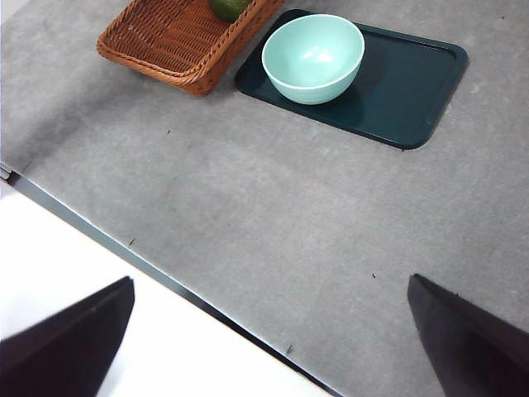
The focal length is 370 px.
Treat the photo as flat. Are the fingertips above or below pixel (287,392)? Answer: Above
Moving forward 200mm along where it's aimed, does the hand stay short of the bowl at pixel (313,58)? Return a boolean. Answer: True
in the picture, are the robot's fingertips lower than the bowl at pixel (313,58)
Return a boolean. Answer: True
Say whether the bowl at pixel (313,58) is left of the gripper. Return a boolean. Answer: False
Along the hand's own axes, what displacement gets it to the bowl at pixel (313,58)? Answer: Right 56mm, up 65mm, forward 422mm
